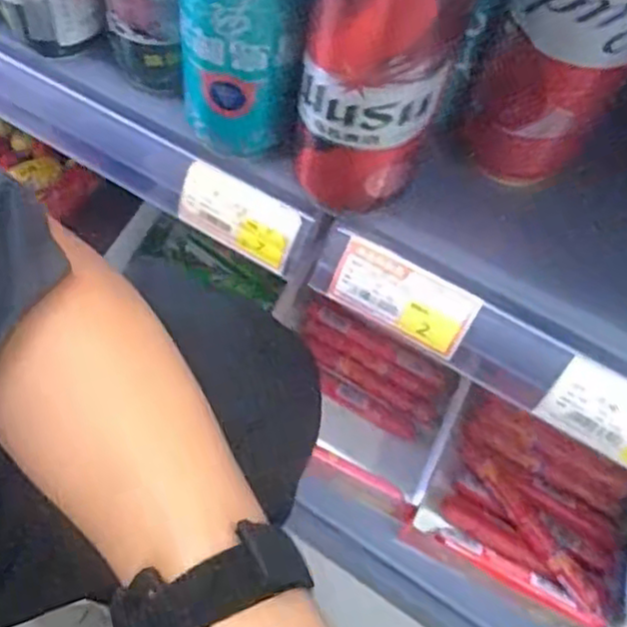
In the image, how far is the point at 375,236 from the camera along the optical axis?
1.200ft

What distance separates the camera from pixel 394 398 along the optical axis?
0.742 metres

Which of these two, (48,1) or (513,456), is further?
(513,456)

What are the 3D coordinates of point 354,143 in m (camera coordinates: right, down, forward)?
(0.018, -0.077, 0.303)

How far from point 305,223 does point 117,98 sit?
0.139 m

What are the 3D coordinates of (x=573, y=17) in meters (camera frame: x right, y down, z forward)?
(0.105, -0.122, 0.284)

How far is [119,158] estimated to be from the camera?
15.85 inches

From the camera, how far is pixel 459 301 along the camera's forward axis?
1.170ft

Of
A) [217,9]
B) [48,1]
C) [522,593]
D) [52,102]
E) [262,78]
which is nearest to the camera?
[217,9]

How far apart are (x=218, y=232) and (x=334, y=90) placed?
137 millimetres

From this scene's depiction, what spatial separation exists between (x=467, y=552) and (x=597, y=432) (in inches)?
13.90

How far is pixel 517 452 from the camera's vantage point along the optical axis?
2.348 ft

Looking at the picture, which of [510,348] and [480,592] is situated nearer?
[510,348]

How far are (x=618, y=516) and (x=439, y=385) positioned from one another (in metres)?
0.192

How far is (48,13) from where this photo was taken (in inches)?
14.09

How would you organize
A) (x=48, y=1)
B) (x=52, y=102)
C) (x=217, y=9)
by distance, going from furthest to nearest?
(x=52, y=102) > (x=48, y=1) > (x=217, y=9)

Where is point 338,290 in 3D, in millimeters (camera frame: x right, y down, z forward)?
(13, -14, 378)

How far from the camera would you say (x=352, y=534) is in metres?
0.704

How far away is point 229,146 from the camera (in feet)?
1.172

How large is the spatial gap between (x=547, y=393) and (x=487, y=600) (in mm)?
394

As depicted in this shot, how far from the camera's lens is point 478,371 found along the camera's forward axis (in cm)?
37.6

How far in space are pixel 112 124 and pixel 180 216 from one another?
0.229 feet
